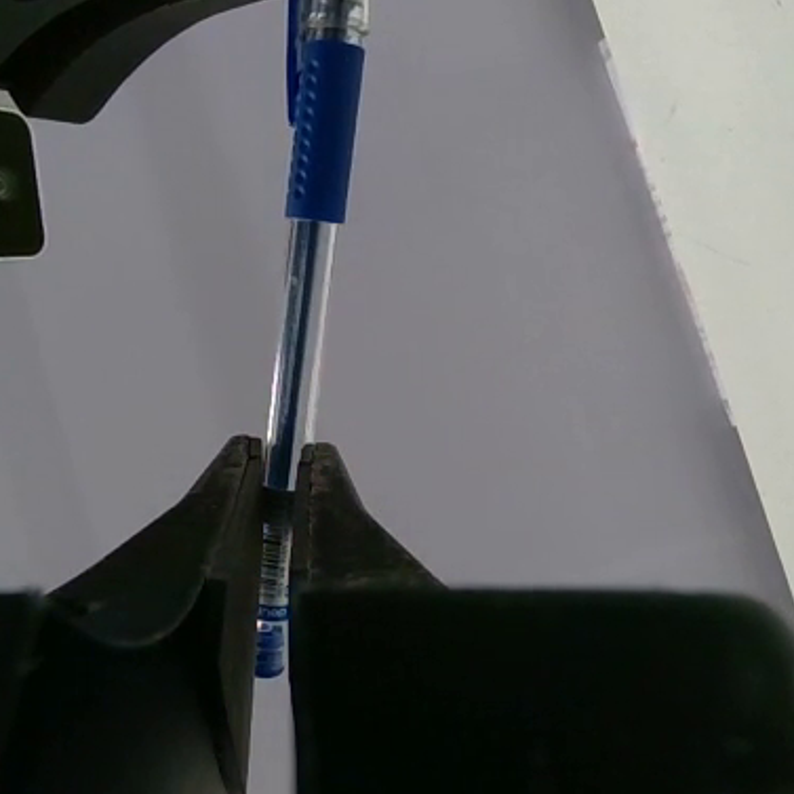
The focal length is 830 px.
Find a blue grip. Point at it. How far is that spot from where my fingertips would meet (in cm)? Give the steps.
Where the fingertips would meet: pixel (285, 459), depth ≈ 14.9 cm
Blue grip: pixel (333, 64), depth ≈ 13.4 cm
Ahead = object depth - fingertip depth = 13.4 - 14.9 = -1.5 cm
Right of the fingertips ≈ 0.8 cm
Down from the fingertips ≈ -6.6 cm
Distance = sqrt(ahead^2 + right^2 + down^2) = sqrt((-1.5)^2 + 0.8^2 + (-6.6)^2) = 6.8 cm
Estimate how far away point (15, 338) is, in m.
0.674
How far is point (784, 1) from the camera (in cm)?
40.4
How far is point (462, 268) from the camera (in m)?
0.664
